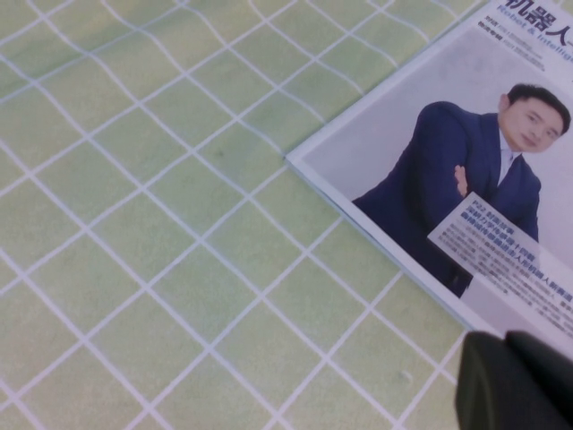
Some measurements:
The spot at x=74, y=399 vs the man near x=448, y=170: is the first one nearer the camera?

yes

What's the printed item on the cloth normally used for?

reading

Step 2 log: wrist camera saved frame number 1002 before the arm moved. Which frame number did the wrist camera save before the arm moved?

frame 1002

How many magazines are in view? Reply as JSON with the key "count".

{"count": 1}

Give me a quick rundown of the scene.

A magazine with a man in a dark suit on its cover lies on a green cloth with a white grid pattern. It runs off the right side of the frame. A dark part, probably the gripper, shows at the bottom right corner.

